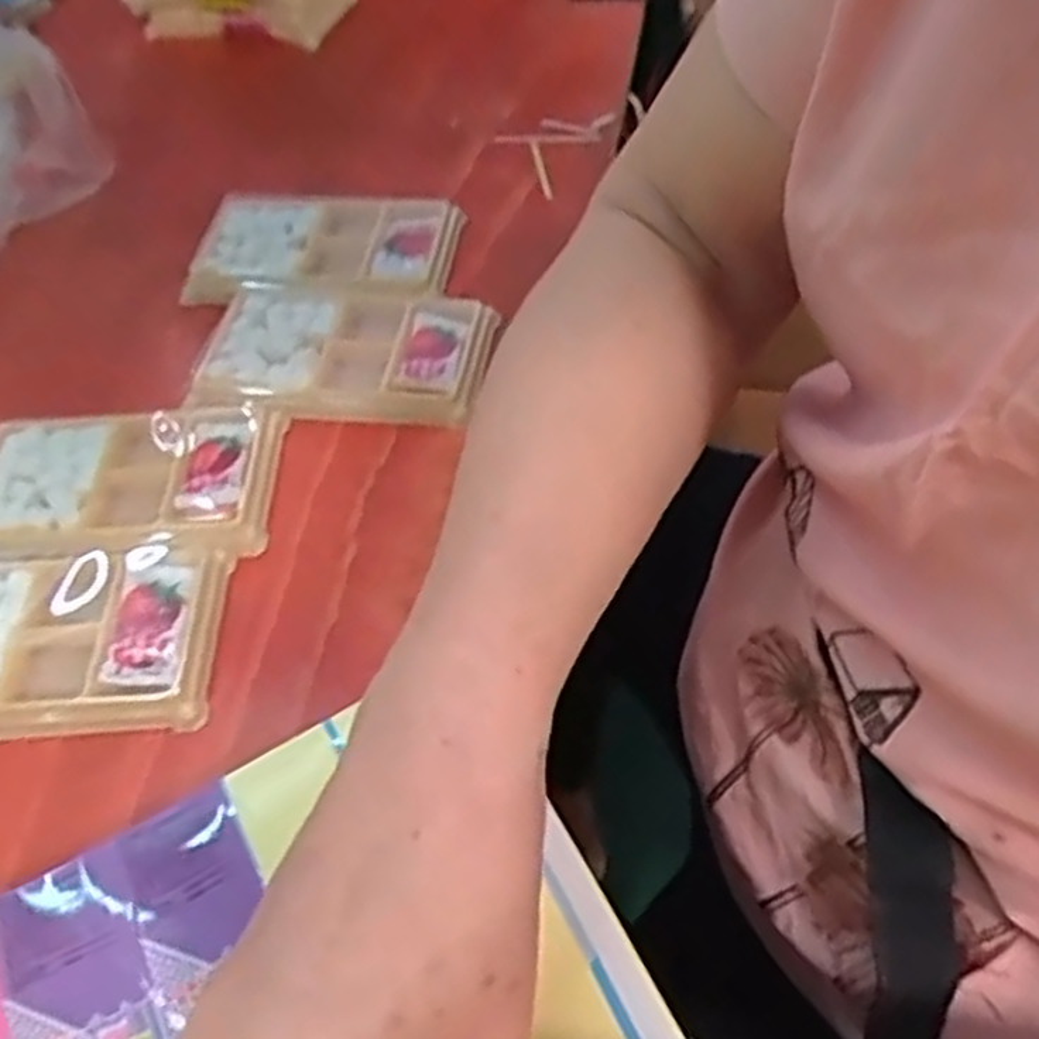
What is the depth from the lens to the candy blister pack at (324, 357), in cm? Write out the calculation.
Edges: (205, 349), (486, 365)
Actual span across the view ≈ 13.4 cm
Span in pixels = √((486 − 205)² + (365 − 349)²) = 281 px
Focal length ≈ 1010 px
Depth = focal length × actual span / span in pixels = 1010 × 13.4 / 281 = 48.2 cm
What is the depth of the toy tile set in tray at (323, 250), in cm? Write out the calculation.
Edges: (196, 251), (458, 237)
Actual span across the view ≈ 14.0 cm
Span in pixels = √((458 − 196)² + (251 − 237)²) = 262 px
Depth = focal length × actual span / span in pixels = 1010 × 14.0 / 262 = 54.0 cm
